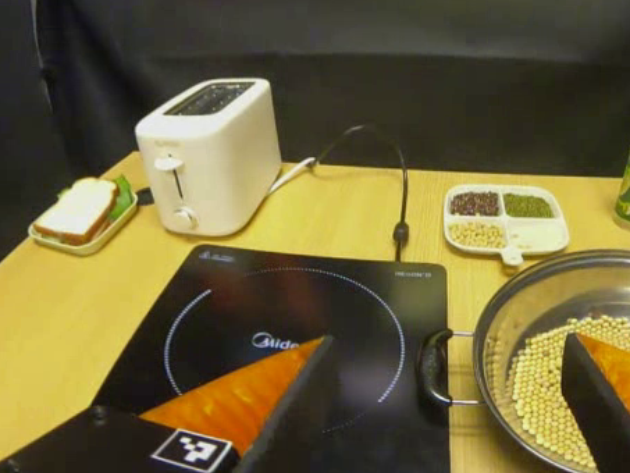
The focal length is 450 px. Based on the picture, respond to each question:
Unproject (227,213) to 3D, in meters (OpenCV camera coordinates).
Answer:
(-0.115, -0.030, 0.573)

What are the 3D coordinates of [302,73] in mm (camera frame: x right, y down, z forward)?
(-33, -308, 712)

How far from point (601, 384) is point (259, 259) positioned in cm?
39.5

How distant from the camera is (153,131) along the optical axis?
0.511 metres

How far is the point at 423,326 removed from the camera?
378 mm

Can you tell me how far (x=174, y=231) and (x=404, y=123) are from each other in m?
0.427

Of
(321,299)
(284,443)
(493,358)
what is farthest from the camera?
(321,299)

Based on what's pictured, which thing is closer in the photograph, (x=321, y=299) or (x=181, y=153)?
(x=321, y=299)

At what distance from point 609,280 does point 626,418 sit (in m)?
0.343

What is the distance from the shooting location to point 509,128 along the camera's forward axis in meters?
0.688

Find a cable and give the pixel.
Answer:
(402, 233)

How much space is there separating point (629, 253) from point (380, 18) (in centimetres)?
55.0

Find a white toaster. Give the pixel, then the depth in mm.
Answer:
(207,153), 513 mm

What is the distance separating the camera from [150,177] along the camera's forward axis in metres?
0.547

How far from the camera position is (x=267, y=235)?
1.956ft

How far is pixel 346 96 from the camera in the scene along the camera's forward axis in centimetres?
72.0

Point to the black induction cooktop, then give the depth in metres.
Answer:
(359,340), 0.372 metres

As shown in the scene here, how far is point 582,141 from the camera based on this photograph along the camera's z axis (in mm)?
668

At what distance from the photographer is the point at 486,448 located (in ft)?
0.973

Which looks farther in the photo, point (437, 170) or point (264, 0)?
point (437, 170)
